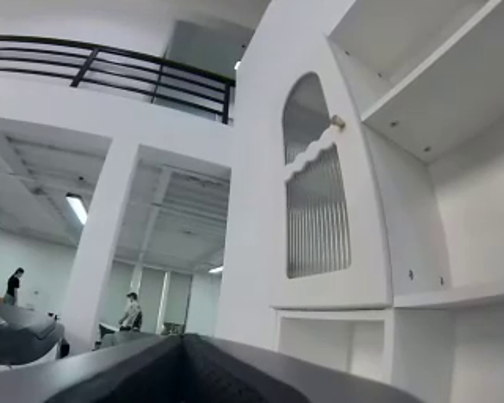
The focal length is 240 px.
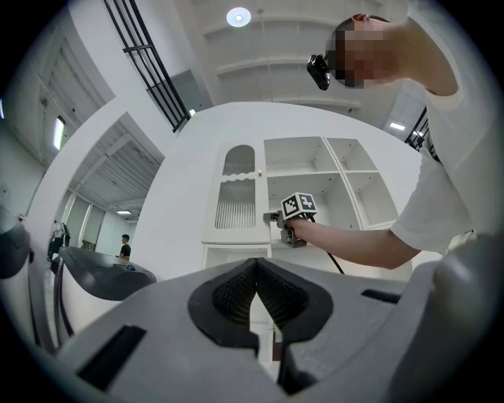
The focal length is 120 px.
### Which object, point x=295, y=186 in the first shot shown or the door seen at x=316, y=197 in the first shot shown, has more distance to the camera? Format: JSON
{"value": "point x=295, y=186 in the first shot shown"}

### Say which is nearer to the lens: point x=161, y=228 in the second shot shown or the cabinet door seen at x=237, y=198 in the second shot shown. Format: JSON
{"value": "cabinet door seen at x=237, y=198 in the second shot shown"}

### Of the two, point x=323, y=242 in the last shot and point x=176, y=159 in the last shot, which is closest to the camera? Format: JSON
{"value": "point x=323, y=242 in the last shot"}

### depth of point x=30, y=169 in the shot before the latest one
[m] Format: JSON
{"value_m": 2.22}

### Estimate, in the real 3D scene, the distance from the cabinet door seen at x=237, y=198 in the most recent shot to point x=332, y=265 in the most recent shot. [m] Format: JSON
{"value_m": 0.67}

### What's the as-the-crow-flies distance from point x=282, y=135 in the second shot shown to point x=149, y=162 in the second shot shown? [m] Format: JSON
{"value_m": 2.22}

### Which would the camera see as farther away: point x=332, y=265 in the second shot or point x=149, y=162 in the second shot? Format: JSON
{"value": "point x=149, y=162 in the second shot"}

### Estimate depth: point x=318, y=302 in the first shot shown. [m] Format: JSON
{"value_m": 0.41}

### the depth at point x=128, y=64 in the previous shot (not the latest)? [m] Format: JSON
{"value_m": 2.19}

